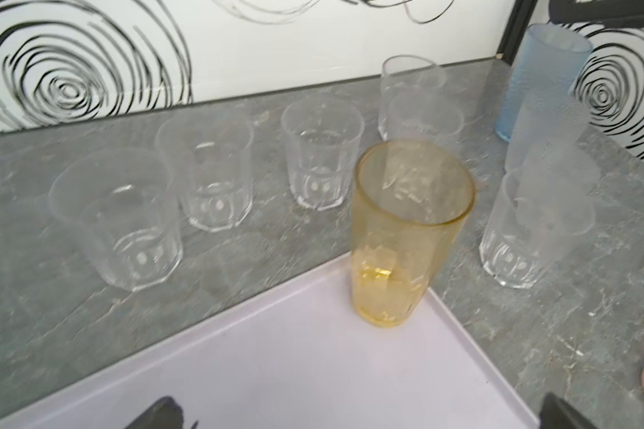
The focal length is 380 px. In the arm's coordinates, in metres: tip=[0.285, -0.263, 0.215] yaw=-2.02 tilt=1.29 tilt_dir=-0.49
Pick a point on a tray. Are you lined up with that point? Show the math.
Tray: at (363, 428)
Spot straight below the gripper: below the picture
Error right in the picture ≈ 0.030 m
Error up in the picture ≈ 0.063 m
Picture right, in the arm's axes = (cos(yaw), sin(yaw)) = (cos(-2.02), sin(-2.02)) = (-0.434, -0.901)
Picture up, in the arm's axes = (-sin(yaw), cos(yaw)) = (0.901, -0.434)
Move = error right × picture right + error up × picture up = 0.030 × (-0.434, -0.901) + 0.063 × (0.901, -0.434) = (0.044, -0.054) m
Goal = tip + move = (0.285, -0.263) + (0.044, -0.054) = (0.329, -0.317) m
Distance to move = √(0.044² + (-0.054)²) = 0.070 m
Lined up (within 0.02 m)? 0.070 ≥ 0.02, so no
